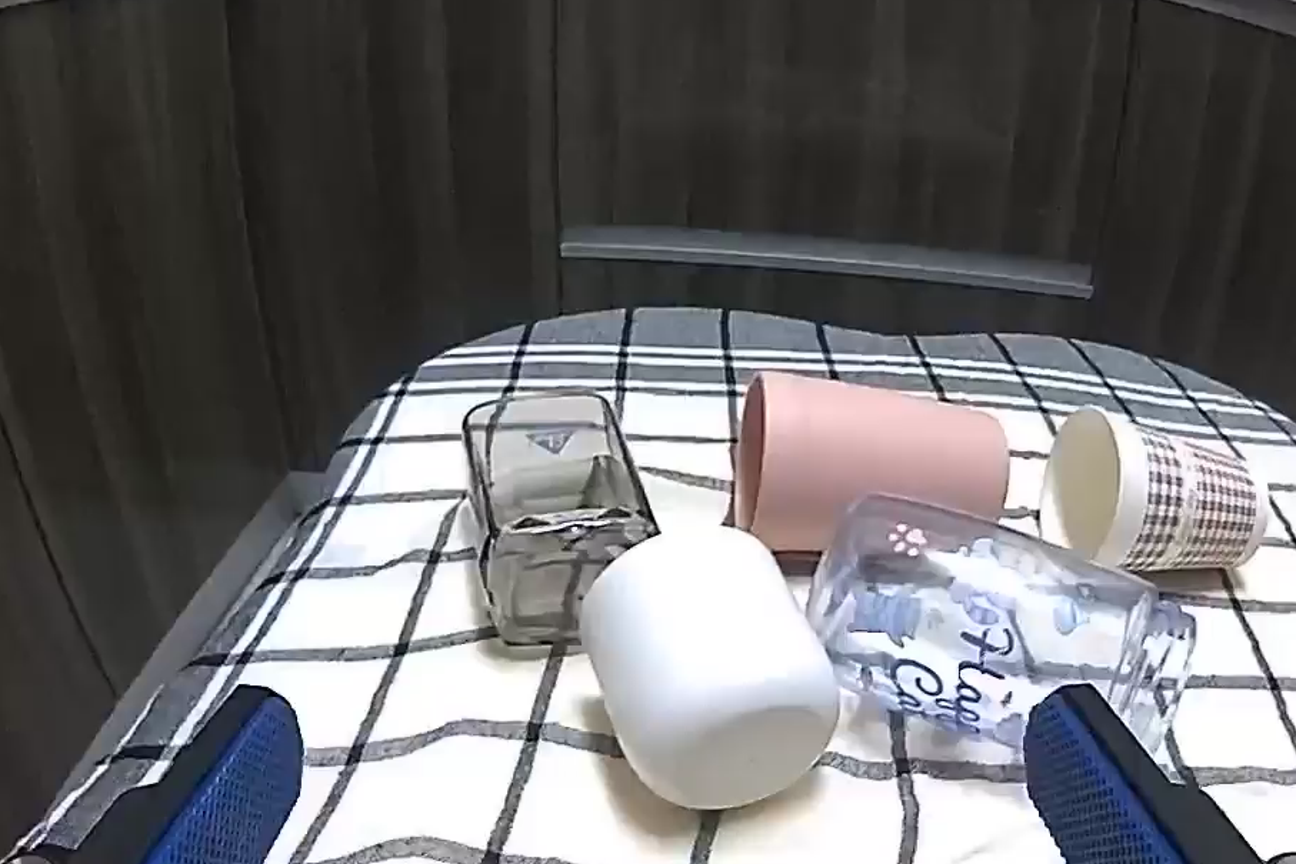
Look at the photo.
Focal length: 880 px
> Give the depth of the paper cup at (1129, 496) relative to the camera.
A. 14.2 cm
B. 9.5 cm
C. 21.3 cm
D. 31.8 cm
D.
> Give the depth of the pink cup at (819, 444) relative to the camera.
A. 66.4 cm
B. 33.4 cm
B.
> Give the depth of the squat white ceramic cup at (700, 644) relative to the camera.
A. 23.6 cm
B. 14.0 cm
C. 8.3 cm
A.
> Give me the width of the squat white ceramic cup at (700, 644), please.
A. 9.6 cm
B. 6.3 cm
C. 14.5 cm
B.
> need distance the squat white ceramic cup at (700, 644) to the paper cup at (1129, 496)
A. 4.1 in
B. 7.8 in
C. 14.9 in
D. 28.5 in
B.
